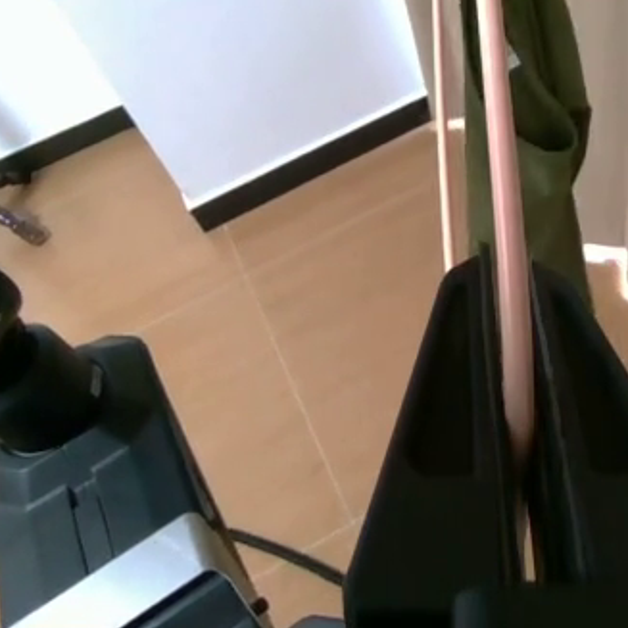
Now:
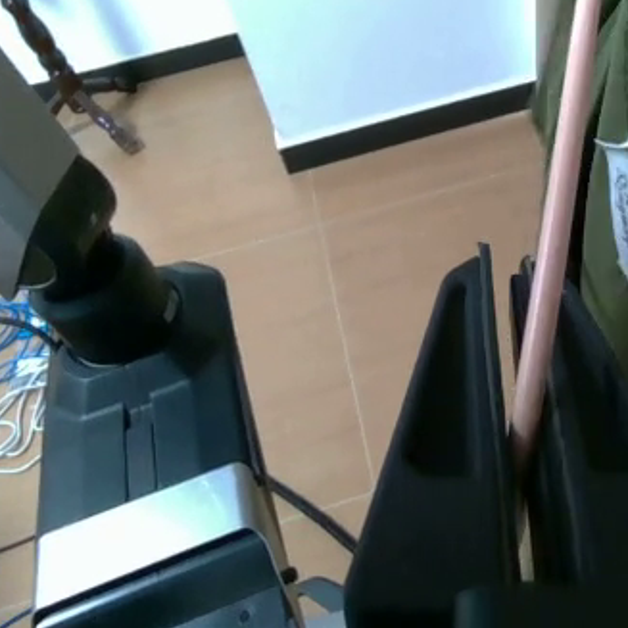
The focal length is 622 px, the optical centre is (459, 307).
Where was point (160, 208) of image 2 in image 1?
[78, 292]
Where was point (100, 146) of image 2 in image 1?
[4, 244]
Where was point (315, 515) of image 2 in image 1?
[296, 558]
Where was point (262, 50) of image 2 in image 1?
[150, 117]
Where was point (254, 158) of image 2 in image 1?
[166, 224]
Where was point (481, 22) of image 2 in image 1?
[361, 49]
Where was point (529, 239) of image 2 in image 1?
[450, 246]
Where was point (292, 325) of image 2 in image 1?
[237, 379]
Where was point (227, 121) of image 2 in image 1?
[131, 193]
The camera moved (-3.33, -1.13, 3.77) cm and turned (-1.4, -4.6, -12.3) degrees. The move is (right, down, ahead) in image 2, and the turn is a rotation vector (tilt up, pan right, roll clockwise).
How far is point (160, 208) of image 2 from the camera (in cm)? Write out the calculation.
Same point in image 1: (78, 292)
Lens distortion: small
Corrected for the turn = (78, 292) rotated by (1.4, 4.6, 12.3) degrees = (155, 206)
Shift in x = 155 - 160 = -5 px, too small to triangulate
Estimated depth: about 197.7 cm
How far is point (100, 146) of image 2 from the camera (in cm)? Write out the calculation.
Same point in image 1: (4, 244)
Lens distortion: too large to triangulate
Estimated depth: about 223.6 cm
